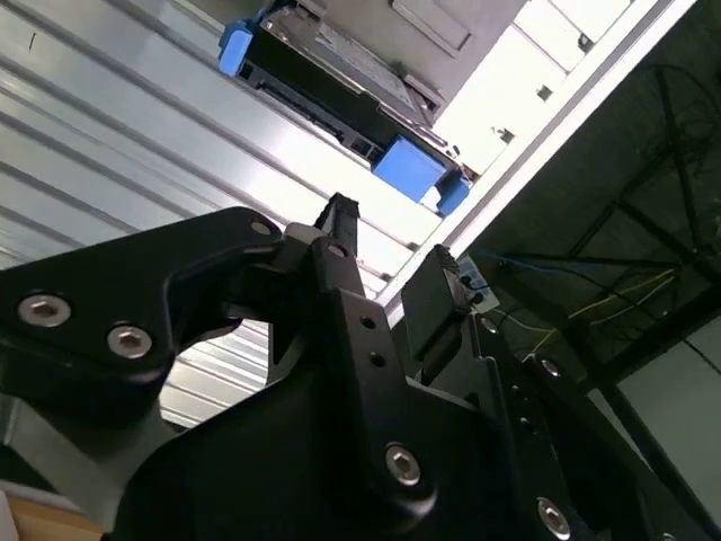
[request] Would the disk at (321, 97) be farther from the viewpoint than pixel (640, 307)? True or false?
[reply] false
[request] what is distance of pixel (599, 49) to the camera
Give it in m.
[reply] Roughly 0.316 m from the viewpoint.
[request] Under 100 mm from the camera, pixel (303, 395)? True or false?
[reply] true
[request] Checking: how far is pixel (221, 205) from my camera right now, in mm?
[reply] It's 371 mm away.
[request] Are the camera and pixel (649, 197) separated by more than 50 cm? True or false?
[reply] true
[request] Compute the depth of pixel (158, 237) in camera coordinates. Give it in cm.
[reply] 9.0 cm.
